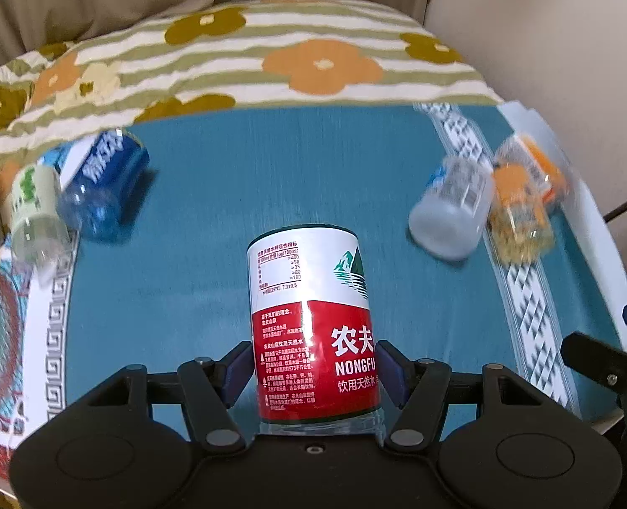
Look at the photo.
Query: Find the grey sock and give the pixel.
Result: No grey sock in view, so I can't say.
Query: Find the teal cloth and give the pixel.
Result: <280, 188>
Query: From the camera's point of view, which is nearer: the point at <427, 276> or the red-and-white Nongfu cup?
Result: The red-and-white Nongfu cup is nearer.
